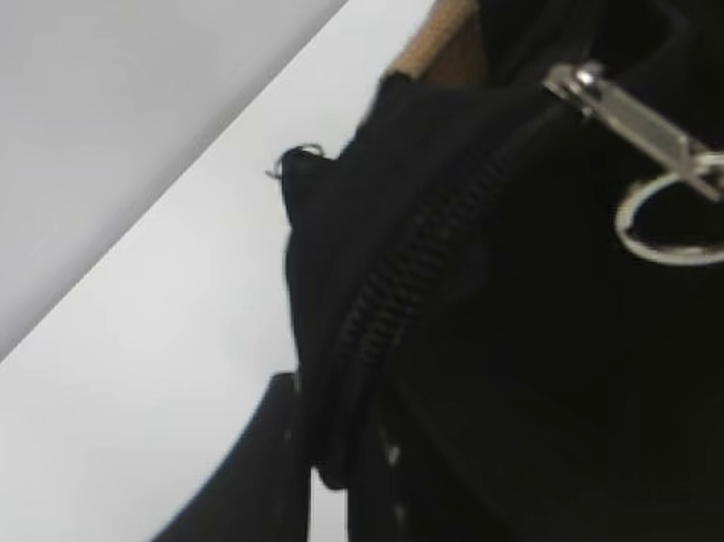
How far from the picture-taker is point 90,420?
368 millimetres

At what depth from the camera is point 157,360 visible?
382 mm

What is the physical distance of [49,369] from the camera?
39.7 cm

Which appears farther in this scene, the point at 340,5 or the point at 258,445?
the point at 340,5

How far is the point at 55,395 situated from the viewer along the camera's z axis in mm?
385

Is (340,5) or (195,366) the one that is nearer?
(195,366)

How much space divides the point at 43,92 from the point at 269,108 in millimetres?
146

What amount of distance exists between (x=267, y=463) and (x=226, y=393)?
0.902 feet

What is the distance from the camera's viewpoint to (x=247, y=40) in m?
0.513

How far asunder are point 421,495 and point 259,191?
0.375 metres

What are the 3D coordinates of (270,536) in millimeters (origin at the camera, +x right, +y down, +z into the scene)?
(-9, 26, 76)

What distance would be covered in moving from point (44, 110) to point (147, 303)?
128 millimetres

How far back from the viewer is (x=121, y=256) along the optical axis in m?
0.439

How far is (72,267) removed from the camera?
47.1 centimetres

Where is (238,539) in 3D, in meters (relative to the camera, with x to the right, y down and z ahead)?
(-0.012, 0.026, 0.075)

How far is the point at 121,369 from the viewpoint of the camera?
1.260ft

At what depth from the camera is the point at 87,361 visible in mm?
393

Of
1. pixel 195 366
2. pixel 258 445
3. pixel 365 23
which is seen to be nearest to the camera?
pixel 258 445

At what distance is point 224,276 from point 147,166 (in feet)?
0.418

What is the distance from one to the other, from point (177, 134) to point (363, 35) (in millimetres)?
148

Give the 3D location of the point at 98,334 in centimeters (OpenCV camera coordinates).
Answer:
(-14.4, 3.5, 40.4)

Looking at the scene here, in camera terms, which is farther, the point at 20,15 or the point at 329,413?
the point at 20,15

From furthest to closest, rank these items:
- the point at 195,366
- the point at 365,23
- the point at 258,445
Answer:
the point at 365,23 > the point at 195,366 > the point at 258,445
